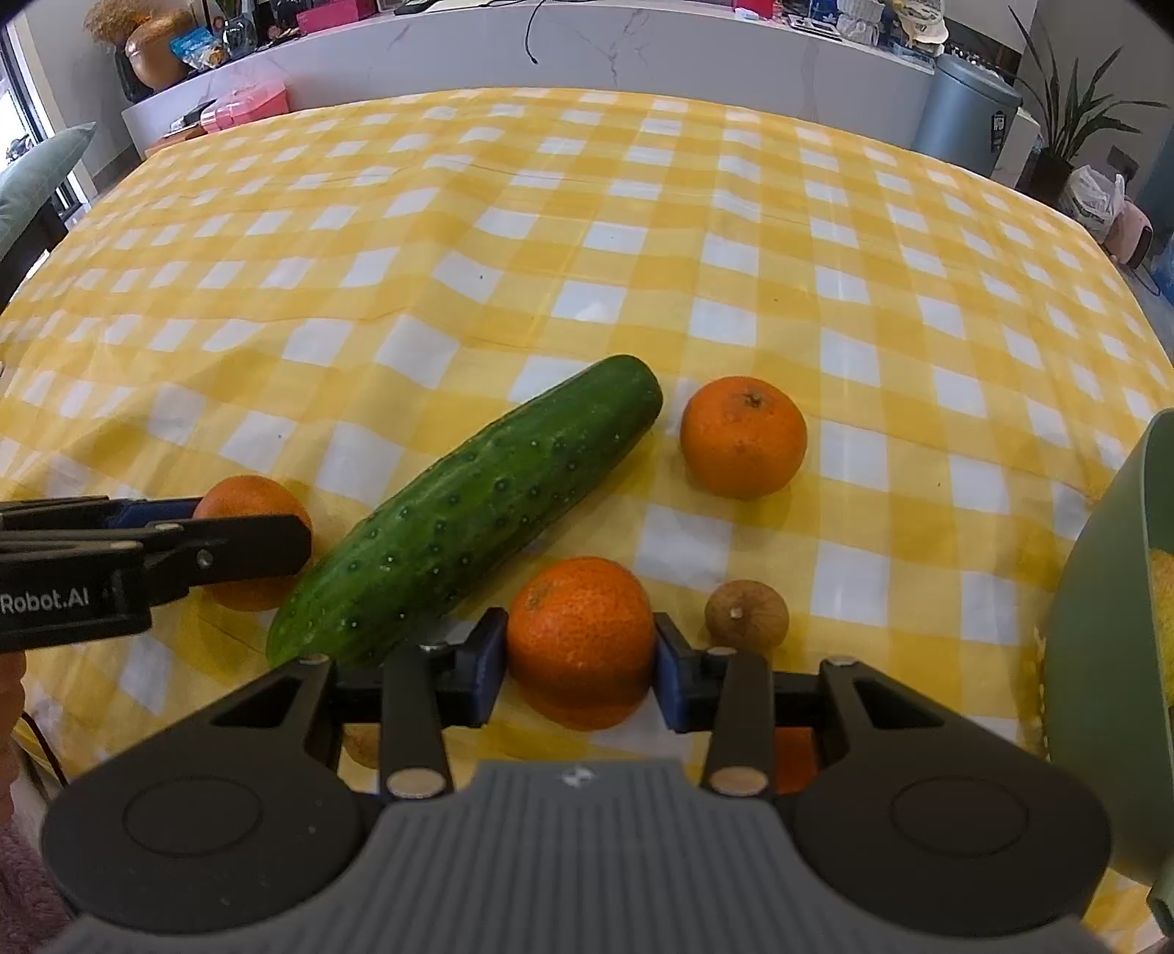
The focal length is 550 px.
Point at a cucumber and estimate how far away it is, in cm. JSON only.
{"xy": [409, 561], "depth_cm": 14.8}
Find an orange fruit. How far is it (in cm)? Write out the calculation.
Position in the image: (743, 435)
Endpoints: (743, 376), (743, 499)
Size in pixels = 499 - 376 = 123 px
Real size ≈ 4.1 cm
Depth = focal length · real size / size in pixels = 550 · 4.1 / 123 = 18.3 cm
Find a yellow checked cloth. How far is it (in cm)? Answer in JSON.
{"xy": [307, 299], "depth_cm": 25.7}
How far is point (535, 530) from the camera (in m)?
0.167
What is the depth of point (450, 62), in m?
1.244
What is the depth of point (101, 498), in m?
0.150
